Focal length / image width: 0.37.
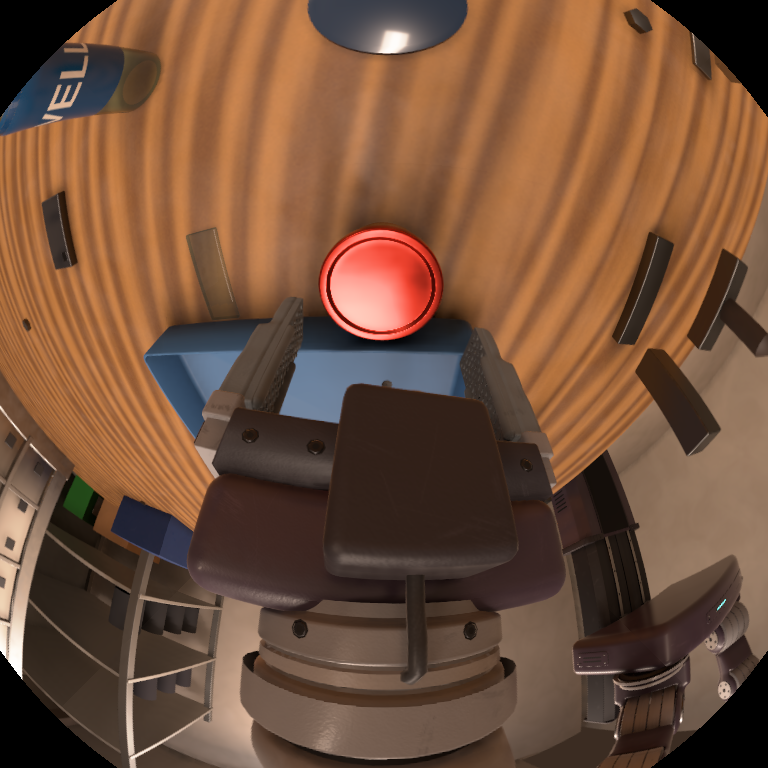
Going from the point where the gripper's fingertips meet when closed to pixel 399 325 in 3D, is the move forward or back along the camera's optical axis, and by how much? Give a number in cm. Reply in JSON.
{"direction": "forward", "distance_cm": 2.2}

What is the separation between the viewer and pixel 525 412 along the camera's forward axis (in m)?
0.106

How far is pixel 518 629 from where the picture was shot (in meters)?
1.932

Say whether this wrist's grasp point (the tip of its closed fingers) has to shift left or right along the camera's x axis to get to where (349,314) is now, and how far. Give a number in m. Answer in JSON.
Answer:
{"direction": "left", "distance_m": 0.023}

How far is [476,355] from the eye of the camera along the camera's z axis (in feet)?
0.469

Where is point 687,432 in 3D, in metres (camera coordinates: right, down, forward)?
(0.236, 0.038, 0.124)

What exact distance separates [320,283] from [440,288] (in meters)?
0.070

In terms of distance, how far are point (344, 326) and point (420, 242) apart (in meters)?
0.071

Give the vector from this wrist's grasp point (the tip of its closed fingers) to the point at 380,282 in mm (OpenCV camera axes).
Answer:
(-4, -30, 1)

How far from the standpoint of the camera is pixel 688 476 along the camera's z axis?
4.463ft

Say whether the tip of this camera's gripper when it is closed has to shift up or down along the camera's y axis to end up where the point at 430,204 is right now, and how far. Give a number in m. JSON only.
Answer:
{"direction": "up", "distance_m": 0.093}

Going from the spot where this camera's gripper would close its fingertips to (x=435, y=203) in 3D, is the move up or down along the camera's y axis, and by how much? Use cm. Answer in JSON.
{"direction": "up", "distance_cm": 9.3}

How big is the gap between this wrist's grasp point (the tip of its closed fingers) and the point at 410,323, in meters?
0.027

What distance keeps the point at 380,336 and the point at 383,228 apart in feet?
0.231

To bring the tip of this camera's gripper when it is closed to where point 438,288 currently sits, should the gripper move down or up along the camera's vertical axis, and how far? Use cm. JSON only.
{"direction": "up", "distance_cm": 2.6}

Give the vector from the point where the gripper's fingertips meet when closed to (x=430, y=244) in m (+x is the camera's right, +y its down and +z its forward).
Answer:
(0.032, -0.071, 0.028)

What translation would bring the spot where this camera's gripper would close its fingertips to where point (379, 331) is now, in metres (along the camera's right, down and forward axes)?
(-0.005, -0.005, 0.025)

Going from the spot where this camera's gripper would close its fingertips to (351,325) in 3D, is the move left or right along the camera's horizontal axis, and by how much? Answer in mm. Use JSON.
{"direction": "left", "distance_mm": 23}

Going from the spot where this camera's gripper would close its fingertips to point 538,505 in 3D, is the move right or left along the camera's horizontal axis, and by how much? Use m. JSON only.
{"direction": "right", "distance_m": 0.041}

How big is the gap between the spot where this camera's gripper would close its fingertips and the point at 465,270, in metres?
0.092
